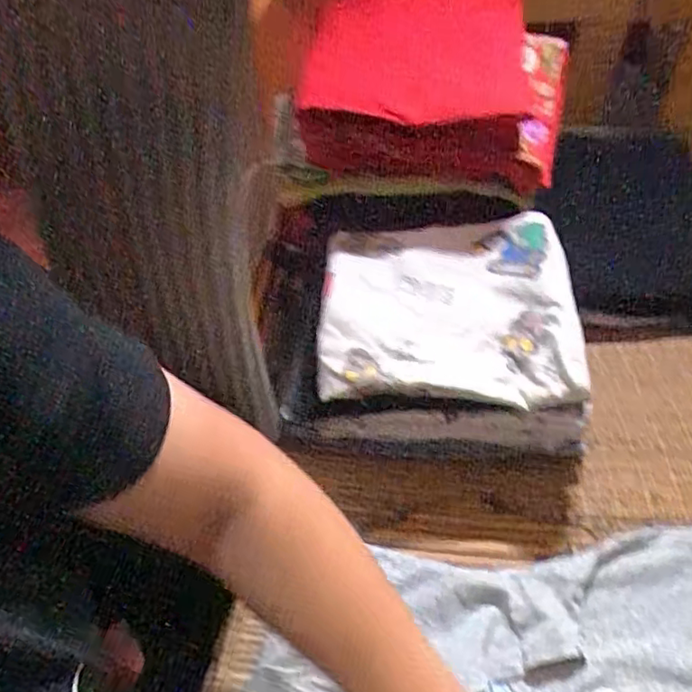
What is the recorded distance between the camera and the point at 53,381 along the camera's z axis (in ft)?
0.98

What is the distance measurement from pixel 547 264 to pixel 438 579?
278 millimetres

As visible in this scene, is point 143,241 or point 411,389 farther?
point 411,389

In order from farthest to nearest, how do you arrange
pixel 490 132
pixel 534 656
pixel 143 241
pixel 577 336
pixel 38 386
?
pixel 490 132, pixel 577 336, pixel 534 656, pixel 143 241, pixel 38 386

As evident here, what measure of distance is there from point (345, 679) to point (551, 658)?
17.7 centimetres

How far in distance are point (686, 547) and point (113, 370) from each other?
1.525 feet

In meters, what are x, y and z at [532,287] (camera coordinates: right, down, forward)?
(0.161, -0.050, 0.510)

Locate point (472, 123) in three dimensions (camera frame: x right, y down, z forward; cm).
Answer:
(11.1, -19.6, 52.0)

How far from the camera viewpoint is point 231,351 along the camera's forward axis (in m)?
0.44

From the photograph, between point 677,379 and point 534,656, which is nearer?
point 534,656

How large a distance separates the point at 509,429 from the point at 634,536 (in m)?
0.14

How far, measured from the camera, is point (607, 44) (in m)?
0.79

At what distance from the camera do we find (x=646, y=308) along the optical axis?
643mm

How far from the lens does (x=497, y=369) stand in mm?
494

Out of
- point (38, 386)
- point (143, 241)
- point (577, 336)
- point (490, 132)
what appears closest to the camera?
point (38, 386)

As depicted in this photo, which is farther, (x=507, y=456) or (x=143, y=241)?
(x=507, y=456)

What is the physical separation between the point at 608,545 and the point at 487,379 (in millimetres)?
172

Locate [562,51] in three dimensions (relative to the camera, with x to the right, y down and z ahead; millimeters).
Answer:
(242, -329, 660)

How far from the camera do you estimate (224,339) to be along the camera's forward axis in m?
0.43

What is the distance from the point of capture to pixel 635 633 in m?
0.45

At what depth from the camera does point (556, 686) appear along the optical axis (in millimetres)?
424

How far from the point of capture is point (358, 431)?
20.52 inches

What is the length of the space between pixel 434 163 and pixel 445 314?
0.516 feet
